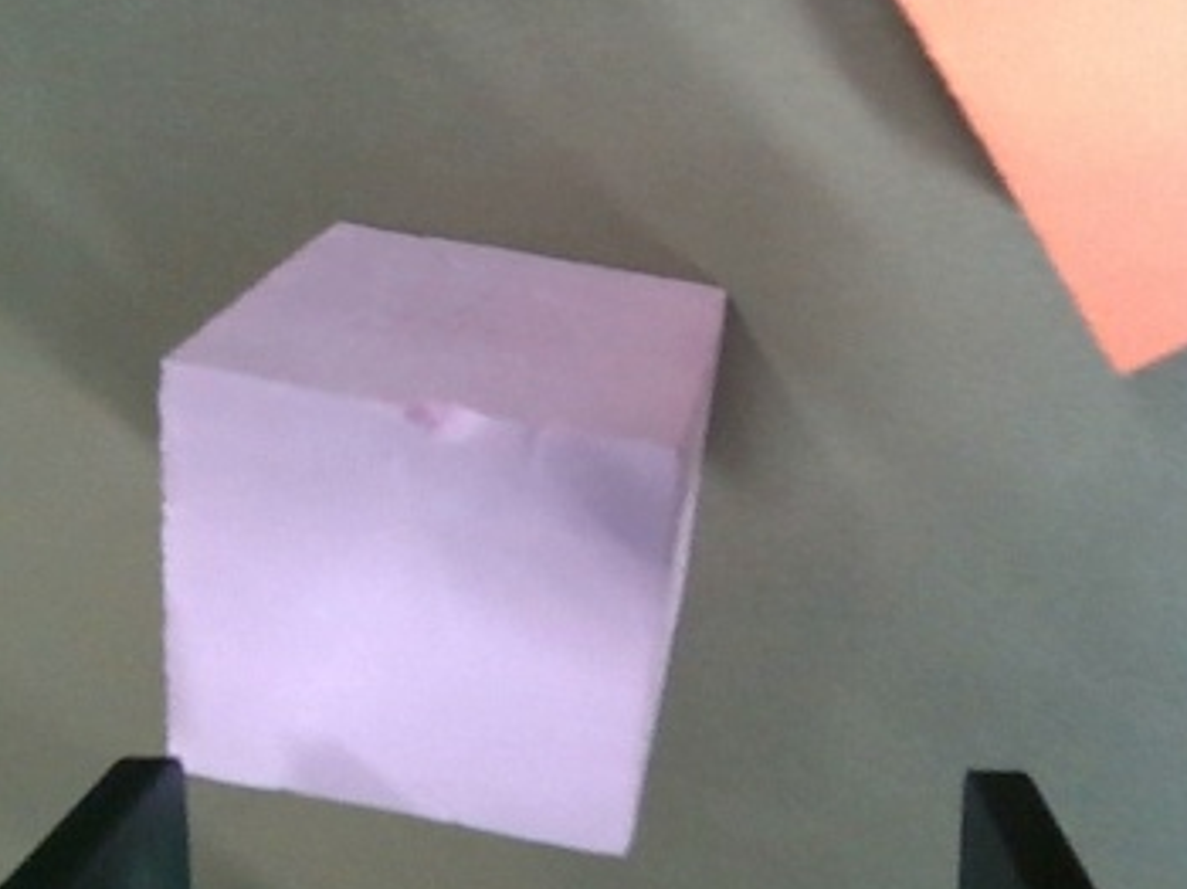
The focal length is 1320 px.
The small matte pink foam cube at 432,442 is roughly 6.2 cm across.
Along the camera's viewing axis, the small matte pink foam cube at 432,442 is 14.9 cm out.
